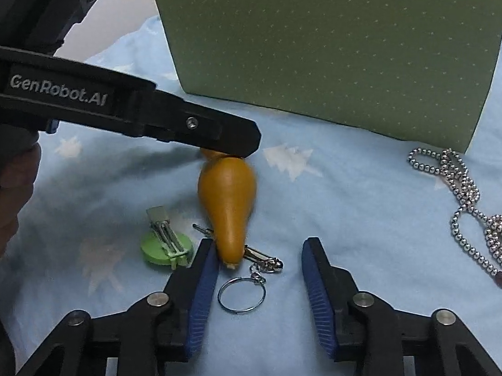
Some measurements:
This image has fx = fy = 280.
Considering only width, is the orange gourd at x=226, y=182 too wide to pass between fingers opened to 5 centimeters?
No
Down or up in the picture: which way must the green box at x=381, y=44 go to end up at the orange gourd at x=226, y=182?
Down
In this wrist-camera shot, is the orange gourd at x=226, y=182 to the right or the left of the green box at x=381, y=44?
Left
